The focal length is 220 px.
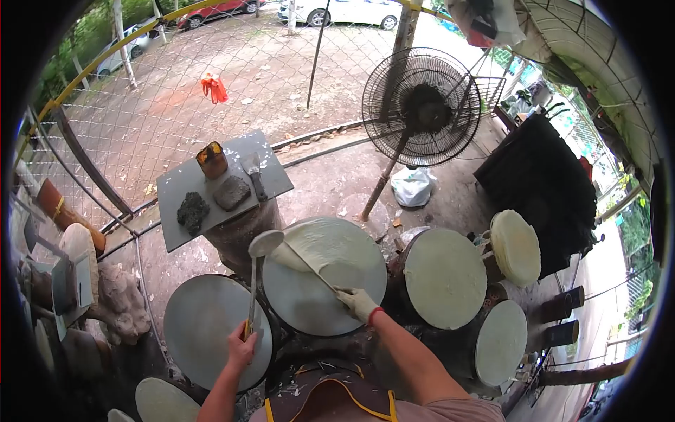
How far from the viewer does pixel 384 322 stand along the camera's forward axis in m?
0.462

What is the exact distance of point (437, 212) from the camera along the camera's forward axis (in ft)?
6.224

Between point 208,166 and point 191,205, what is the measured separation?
0.444ft

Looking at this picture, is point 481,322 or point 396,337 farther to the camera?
point 481,322

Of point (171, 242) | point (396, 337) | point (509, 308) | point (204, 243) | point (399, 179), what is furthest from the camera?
point (399, 179)

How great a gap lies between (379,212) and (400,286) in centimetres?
104.9

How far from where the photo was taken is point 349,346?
4.008 ft

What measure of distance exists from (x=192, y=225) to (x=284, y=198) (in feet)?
3.818

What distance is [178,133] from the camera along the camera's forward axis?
2066 millimetres

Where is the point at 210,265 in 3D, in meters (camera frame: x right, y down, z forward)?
(-0.929, 0.368, 1.330)

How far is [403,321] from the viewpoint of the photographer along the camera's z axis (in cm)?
80.4

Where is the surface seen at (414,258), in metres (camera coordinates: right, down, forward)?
(0.263, 0.155, 0.718)

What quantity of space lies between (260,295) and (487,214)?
101.31 inches

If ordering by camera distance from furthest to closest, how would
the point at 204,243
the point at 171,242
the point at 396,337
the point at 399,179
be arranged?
the point at 399,179 → the point at 204,243 → the point at 171,242 → the point at 396,337

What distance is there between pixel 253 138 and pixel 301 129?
5.206 feet

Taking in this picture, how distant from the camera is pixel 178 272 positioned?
1244 millimetres

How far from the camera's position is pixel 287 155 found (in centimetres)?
188.6

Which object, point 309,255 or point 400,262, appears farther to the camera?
point 400,262

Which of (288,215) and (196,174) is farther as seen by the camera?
(288,215)

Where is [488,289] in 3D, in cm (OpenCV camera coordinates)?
(106.8, 54.1, 120.4)

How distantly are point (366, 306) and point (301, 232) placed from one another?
0.329 meters

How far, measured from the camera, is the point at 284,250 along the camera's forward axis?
62.2 centimetres

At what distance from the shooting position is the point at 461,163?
2.368 m
